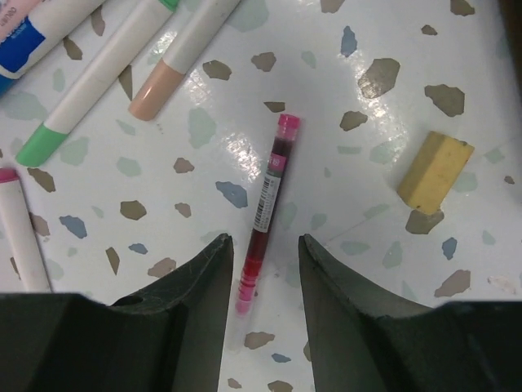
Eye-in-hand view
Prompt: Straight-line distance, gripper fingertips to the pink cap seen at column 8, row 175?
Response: 15.6 centimetres

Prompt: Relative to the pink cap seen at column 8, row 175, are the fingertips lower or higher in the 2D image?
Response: lower

